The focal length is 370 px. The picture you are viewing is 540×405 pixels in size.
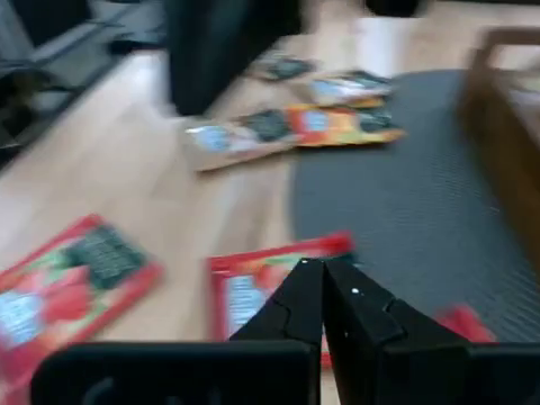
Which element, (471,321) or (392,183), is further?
(392,183)

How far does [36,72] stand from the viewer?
11.26 inches

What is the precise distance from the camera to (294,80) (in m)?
0.34

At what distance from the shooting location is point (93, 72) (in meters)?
0.36

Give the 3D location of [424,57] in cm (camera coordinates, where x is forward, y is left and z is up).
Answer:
(37.4, -16.1, 15.0)

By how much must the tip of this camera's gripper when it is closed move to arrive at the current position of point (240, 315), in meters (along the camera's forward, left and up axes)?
(0.057, 0.029, -0.032)

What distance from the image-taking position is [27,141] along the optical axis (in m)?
0.27

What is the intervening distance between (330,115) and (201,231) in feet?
0.47

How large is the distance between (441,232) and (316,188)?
7.8cm

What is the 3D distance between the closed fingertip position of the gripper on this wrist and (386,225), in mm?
111

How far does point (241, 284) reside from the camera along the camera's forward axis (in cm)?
17.9

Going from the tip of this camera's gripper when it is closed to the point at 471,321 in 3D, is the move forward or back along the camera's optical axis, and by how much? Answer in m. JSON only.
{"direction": "forward", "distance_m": 0.054}

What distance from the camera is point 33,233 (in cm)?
21.1

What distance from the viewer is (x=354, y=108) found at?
0.972 ft

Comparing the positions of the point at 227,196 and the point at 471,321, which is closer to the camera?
the point at 471,321

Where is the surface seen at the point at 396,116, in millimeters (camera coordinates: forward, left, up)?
(291, -102, 69)

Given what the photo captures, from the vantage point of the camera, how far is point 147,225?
0.21 metres

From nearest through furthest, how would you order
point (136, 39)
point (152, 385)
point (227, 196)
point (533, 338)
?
point (152, 385) → point (533, 338) → point (227, 196) → point (136, 39)

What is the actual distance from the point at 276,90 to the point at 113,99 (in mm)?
142

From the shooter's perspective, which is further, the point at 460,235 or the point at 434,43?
the point at 434,43

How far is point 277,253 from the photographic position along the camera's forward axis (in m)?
0.19

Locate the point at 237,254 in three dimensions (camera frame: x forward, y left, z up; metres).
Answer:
(0.192, 0.017, -0.027)

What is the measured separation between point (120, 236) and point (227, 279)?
2.67 inches

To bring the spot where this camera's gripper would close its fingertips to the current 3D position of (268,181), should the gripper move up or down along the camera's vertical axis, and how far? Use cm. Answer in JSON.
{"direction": "up", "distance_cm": 3.3}

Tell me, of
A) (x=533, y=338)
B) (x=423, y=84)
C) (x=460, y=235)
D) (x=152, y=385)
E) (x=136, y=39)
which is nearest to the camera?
(x=152, y=385)

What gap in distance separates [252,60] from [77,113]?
20.4 cm

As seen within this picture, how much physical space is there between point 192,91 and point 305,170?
0.12m
